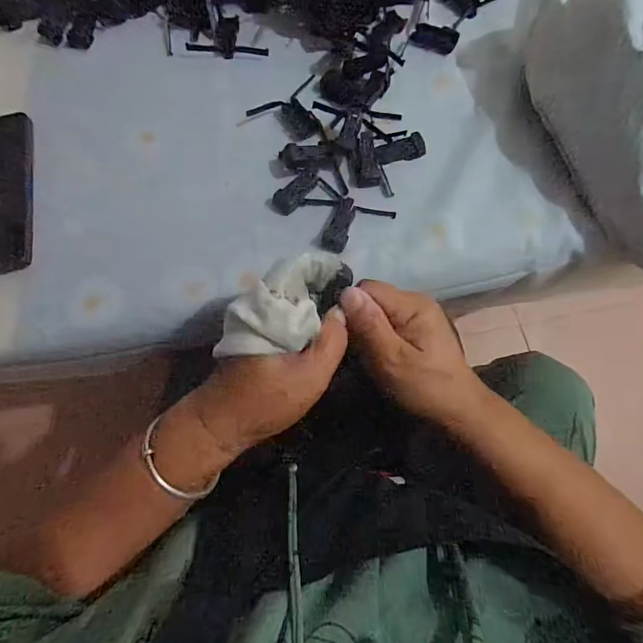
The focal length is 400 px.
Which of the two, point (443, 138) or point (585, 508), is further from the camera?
point (443, 138)

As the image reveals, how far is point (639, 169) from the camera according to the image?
30.3 centimetres

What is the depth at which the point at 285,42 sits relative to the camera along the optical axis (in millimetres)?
403

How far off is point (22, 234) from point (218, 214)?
0.173 m

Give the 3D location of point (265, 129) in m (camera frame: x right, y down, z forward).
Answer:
(-0.055, -0.189, 0.377)

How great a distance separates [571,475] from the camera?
0.868 ft

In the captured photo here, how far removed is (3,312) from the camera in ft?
1.093

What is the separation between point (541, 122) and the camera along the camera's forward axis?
0.361 metres

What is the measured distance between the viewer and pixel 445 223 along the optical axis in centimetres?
35.2

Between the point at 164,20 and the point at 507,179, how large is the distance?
39.4 centimetres

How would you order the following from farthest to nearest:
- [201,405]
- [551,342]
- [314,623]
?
[551,342]
[201,405]
[314,623]

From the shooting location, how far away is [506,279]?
0.365 meters

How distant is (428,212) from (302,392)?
207 millimetres

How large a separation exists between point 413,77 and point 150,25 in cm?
28.9

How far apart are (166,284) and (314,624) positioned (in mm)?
257

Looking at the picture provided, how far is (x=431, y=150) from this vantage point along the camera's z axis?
368mm

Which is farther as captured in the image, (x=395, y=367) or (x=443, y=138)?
(x=443, y=138)

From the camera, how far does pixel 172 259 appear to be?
0.340 meters

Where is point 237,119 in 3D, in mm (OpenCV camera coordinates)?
(-85, -202, 382)

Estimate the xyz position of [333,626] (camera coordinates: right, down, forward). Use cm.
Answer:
(0.6, 14.7, 20.9)

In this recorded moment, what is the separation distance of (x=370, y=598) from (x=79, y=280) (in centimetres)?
31.0

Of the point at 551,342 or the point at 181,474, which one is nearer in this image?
the point at 181,474

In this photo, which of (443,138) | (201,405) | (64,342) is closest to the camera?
(201,405)
